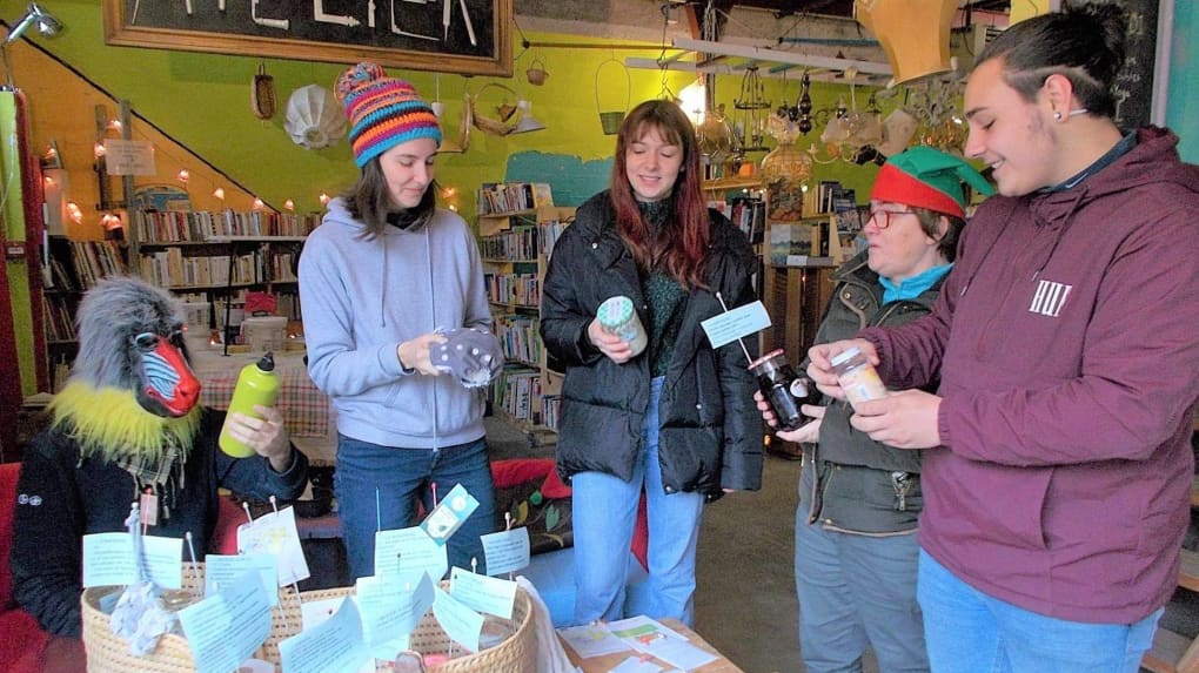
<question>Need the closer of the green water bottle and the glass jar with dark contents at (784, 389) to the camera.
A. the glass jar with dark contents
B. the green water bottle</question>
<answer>B</answer>
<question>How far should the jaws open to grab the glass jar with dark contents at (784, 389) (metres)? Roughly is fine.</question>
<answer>0.1 m</answer>
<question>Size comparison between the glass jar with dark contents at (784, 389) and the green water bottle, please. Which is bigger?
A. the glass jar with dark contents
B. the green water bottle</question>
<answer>B</answer>
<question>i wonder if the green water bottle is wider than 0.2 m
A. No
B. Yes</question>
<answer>A</answer>
